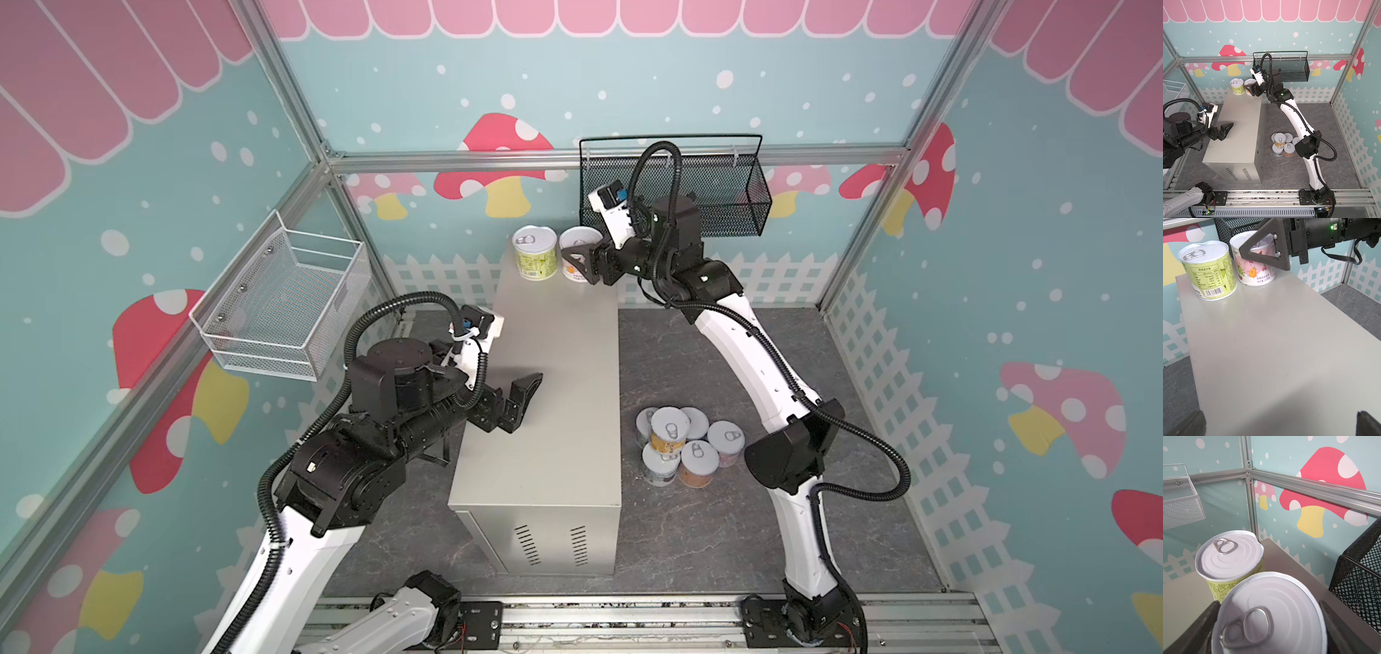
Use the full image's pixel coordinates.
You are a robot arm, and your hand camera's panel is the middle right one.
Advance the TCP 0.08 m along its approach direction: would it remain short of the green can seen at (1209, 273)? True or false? true
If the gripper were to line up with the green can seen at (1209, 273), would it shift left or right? left
